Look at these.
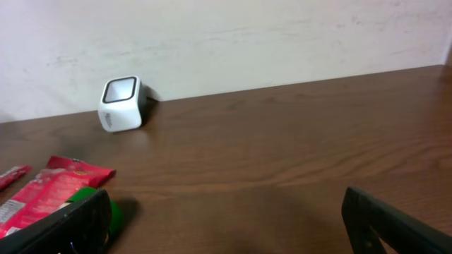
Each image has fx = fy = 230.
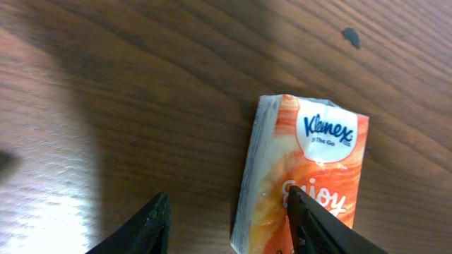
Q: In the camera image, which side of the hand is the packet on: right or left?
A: Right
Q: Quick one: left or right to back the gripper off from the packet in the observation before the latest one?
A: Right
